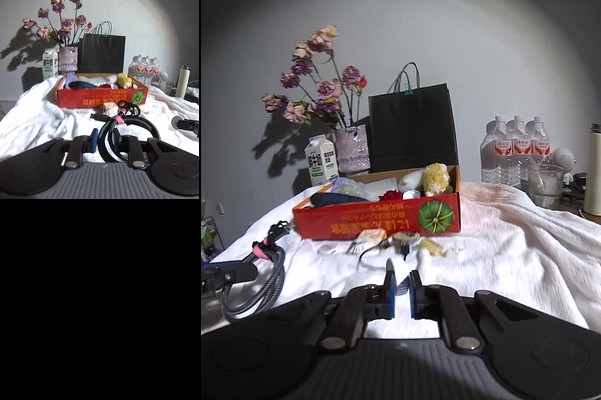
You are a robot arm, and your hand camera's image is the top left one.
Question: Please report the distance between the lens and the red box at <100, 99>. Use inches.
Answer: 14.9 in

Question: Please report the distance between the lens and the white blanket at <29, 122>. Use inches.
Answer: 11.4 in

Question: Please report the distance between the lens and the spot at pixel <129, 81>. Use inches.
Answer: 18.8 in

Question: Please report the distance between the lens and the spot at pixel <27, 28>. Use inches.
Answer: 17.5 in

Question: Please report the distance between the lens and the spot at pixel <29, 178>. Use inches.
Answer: 1.6 in

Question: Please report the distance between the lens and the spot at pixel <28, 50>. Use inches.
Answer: 26.1 in

